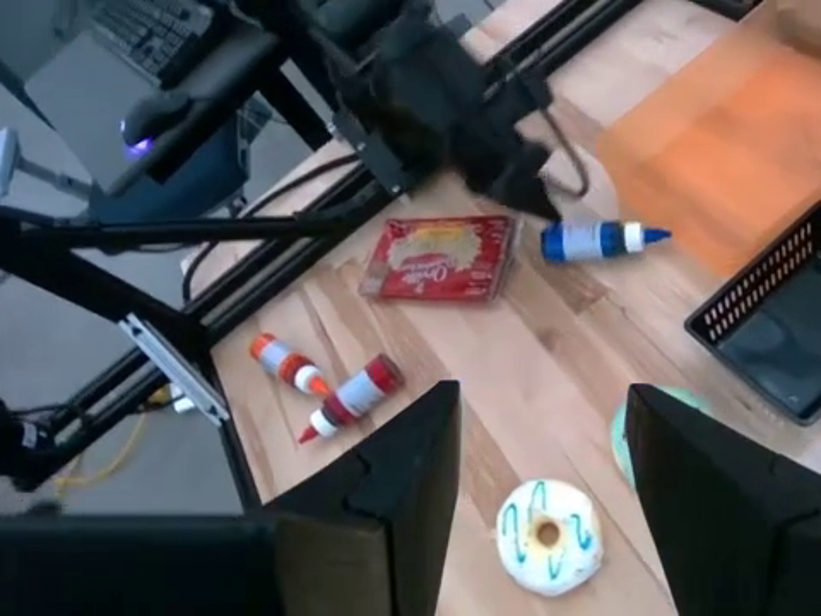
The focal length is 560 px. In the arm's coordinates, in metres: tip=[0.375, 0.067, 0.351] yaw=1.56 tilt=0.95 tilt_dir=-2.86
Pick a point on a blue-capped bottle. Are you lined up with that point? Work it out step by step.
Blue-capped bottle: pixel (573, 240)
Going straight down, the gripper lands at: (697, 572)
Offset right in the image ≈ -0.060 m
Offset up in the image ≈ 0.286 m
Image right, in the arm's axes = (cos(yaw), sin(yaw)) = (cos(1.56), sin(1.56)) = (0.011, 1.000)
Image up, in the arm's axes = (-sin(yaw), cos(yaw)) = (-1.000, 0.011)
Move = offset right × image right + offset up × image up = -0.060 × (0.011, 1.000) + 0.286 × (-1.000, 0.011) = (-0.287, -0.057) m
Target = tip + move = (0.375, 0.067) + (-0.287, -0.057) = (0.088, 0.010) m
Length of the move = √((-0.287)² + (-0.057)²) = 0.293 m
Lined up (within 0.02 m)? 0.293 ≥ 0.02, so no
